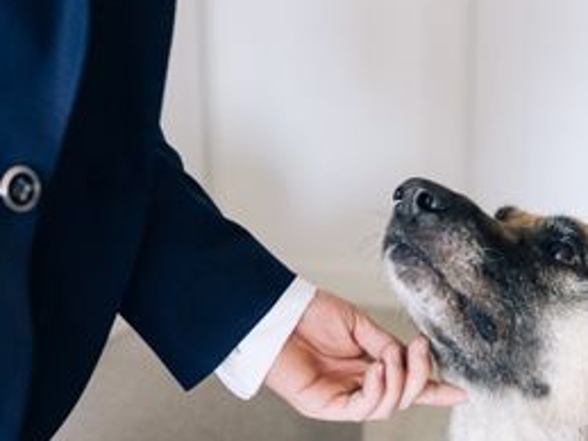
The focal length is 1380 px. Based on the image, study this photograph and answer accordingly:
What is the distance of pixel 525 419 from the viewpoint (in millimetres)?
1453

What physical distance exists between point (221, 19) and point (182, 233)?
2.70 m

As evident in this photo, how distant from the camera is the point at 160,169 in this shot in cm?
101

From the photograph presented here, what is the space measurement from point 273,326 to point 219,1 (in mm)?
2666

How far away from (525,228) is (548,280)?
85mm

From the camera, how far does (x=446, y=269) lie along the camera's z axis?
1.46m

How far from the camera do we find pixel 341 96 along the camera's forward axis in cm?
364

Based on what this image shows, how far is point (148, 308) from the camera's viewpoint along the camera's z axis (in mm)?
1018

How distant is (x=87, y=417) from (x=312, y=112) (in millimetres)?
2002

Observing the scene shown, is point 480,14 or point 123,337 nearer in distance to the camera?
point 123,337

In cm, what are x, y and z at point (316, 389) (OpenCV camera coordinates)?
(2, 13, 110)

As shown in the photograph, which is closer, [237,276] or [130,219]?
[130,219]

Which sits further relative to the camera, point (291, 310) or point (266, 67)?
point (266, 67)

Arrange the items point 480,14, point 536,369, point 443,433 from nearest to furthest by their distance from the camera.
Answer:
point 536,369 → point 443,433 → point 480,14

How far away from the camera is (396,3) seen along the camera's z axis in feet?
11.7

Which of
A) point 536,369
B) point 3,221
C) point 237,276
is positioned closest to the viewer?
point 3,221

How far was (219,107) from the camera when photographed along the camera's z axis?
3733mm

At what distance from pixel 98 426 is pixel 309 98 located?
202cm

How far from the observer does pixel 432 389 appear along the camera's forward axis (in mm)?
1197

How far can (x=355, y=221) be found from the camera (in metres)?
3.73

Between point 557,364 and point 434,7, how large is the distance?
85.9 inches

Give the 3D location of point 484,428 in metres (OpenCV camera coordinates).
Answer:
(0.20, 0.22, 1.48)

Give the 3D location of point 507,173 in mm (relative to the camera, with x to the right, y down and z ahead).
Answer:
(554, -120, 3678)
